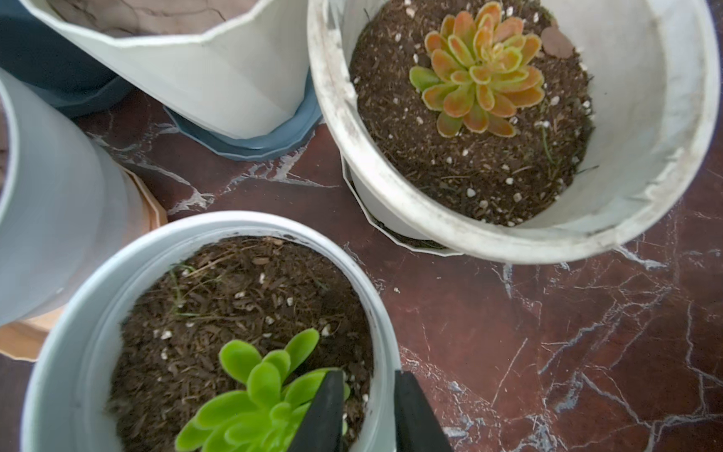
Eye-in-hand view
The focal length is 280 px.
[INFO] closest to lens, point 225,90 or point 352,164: Point 352,164
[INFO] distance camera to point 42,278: 14.7 cm
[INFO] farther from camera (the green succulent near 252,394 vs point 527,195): Point 527,195
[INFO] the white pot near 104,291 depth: 11.4 cm
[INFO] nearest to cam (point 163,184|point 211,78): Point 211,78
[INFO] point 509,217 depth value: 15.0 cm
